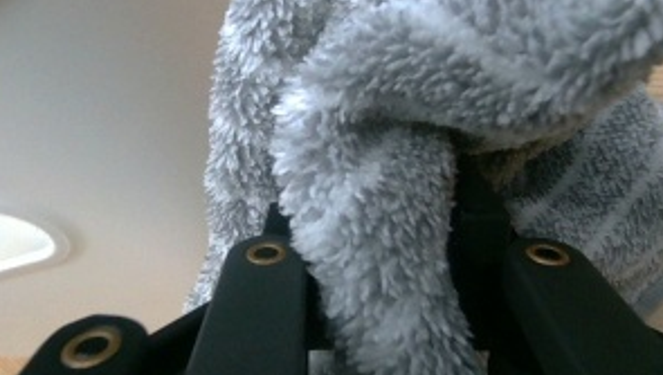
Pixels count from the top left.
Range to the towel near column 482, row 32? 2.6 inches.
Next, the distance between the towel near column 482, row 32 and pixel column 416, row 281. 1.4 inches.
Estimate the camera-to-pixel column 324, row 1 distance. 3.0 inches.
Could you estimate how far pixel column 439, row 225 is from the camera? 3.0 inches.
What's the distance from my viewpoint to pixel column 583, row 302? 2.5 inches.
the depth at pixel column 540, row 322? 2.4 inches.
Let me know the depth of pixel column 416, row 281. 2.9 inches.
